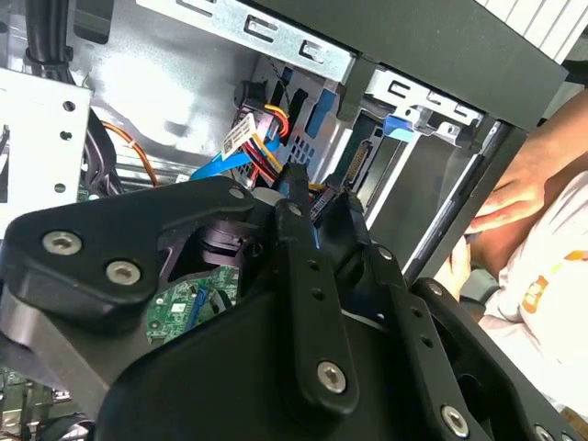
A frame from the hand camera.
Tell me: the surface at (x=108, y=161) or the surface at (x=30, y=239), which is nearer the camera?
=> In this photo, of the surface at (x=108, y=161) and the surface at (x=30, y=239), the one closer to the camera is the surface at (x=30, y=239).
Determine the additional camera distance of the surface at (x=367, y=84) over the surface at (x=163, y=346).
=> The additional distance from the camera to the surface at (x=367, y=84), beyond the surface at (x=163, y=346), is 8.6 cm.
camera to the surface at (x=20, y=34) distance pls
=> Looking through the camera, the surface at (x=20, y=34) is about 17.8 cm away.
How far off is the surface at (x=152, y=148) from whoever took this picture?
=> In this image, the depth of the surface at (x=152, y=148) is roughly 29.6 cm.
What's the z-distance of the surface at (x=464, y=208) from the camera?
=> The camera's distance to the surface at (x=464, y=208) comes out to 22.0 cm.
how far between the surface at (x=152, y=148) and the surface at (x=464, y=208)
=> Measured point to point, the surface at (x=152, y=148) and the surface at (x=464, y=208) are 23.6 cm apart.
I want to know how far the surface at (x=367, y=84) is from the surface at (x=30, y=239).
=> The distance separating the surface at (x=367, y=84) and the surface at (x=30, y=239) is roughly 13.0 cm.
